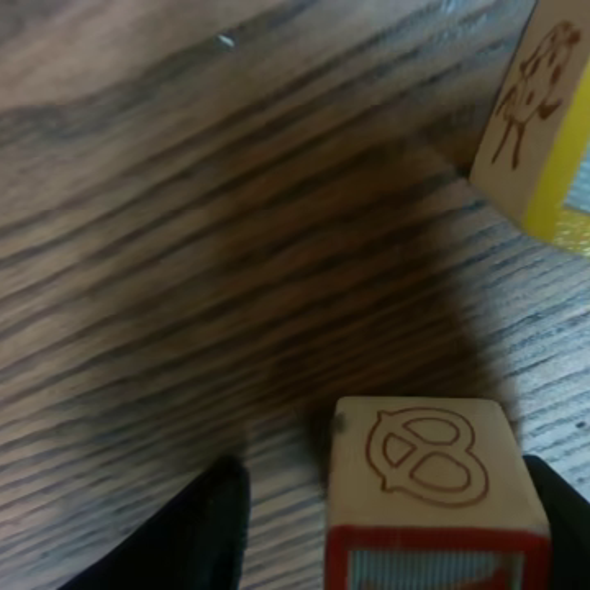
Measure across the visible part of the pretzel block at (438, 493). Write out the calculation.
Real span ≈ 2.9 cm
Edge pixels: (330, 493), (535, 493)
Apparent span = 535 - 330 = 205 px
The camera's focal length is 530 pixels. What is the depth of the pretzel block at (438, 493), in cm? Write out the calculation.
Depth = focal length * real span / apparent span = 530 * 2.9 / 205 = 7.5 cm
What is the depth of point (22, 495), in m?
0.105
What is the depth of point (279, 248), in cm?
8.7
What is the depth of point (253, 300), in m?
0.091
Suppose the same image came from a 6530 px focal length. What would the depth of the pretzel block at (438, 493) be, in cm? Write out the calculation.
Depth = focal length * real span / apparent span = 6530 * 2.9 / 205 = 92.4 cm
